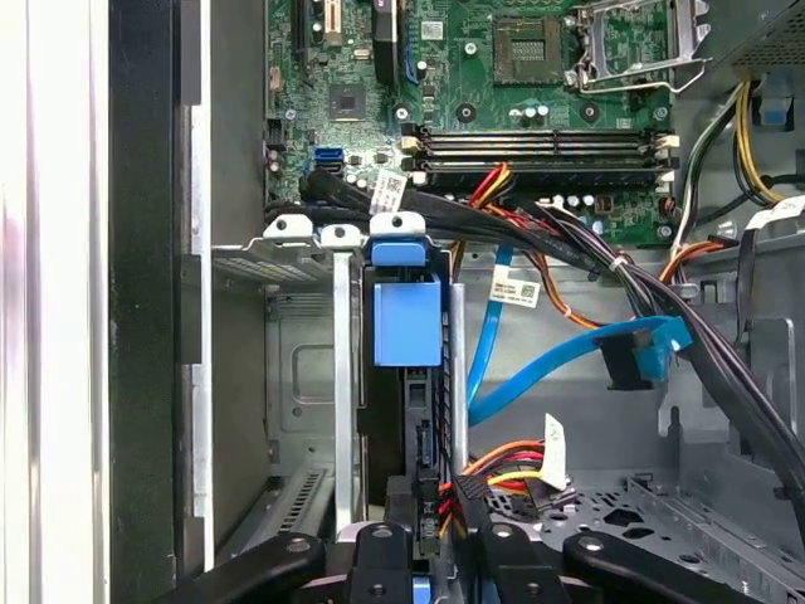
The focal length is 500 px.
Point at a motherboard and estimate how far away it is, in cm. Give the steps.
Location: (432, 91)
Edge pixels: (266, 123), (671, 123)
Apparent size = 671 - 266 = 405 px
Physical size ≈ 24.2 cm
Depth = focal length * physical size / apparent size = 500 * 24.2 / 405 = 29.9 cm
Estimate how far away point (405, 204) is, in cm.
22.5
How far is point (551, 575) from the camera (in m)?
0.092
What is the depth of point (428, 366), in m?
0.160
